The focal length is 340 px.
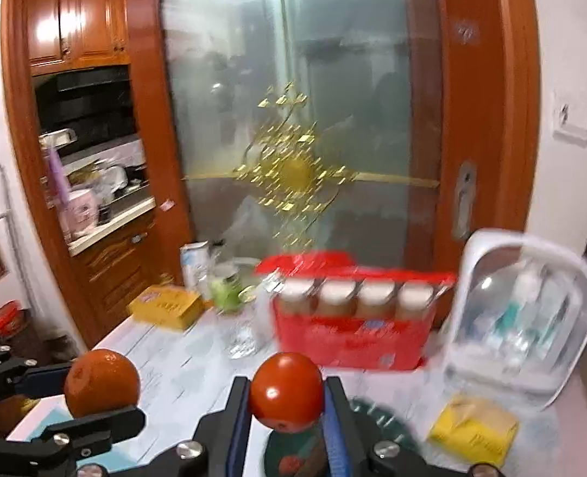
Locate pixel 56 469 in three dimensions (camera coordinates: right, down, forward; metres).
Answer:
(-0.089, 0.079, 0.076)

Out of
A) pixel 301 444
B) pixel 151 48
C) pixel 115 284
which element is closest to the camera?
pixel 301 444

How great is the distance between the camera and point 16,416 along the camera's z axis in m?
0.956

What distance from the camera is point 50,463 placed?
7.7cm

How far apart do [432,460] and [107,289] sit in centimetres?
164.2

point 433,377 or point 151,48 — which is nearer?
point 433,377

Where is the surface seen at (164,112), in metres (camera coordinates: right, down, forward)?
(-0.311, -0.323, 0.739)

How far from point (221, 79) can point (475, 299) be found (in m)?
0.676

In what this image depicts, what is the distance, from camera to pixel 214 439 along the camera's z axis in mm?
77

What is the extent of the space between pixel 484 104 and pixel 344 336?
0.506 meters

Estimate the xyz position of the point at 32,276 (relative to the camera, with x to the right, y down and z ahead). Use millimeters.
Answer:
(-1328, 124, 1309)

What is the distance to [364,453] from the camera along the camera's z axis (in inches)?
2.78

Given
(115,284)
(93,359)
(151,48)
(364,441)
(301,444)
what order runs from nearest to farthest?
(364,441)
(93,359)
(301,444)
(151,48)
(115,284)

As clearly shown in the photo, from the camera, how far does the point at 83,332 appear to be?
1364 mm

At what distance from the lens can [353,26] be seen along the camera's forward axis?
1.854 ft

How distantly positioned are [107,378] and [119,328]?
0.751 meters

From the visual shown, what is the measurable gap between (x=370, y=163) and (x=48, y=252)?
133.3cm

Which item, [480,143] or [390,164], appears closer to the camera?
[480,143]

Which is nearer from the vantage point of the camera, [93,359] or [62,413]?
[93,359]

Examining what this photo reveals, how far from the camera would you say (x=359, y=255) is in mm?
757

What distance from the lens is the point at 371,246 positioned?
74.0 centimetres

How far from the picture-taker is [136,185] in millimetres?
1864

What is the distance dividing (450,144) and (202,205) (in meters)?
0.597
